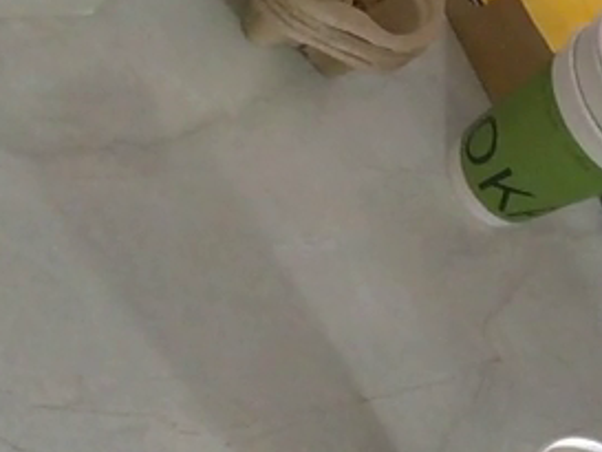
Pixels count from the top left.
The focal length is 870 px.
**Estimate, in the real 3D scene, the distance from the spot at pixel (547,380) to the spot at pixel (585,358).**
~39mm

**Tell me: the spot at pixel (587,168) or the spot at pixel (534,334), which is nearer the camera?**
the spot at pixel (587,168)

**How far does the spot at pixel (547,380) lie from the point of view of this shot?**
~487mm

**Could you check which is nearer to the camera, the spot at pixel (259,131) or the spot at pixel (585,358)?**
the spot at pixel (259,131)

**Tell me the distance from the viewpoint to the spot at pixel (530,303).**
~503mm

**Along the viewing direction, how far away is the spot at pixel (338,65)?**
~464mm

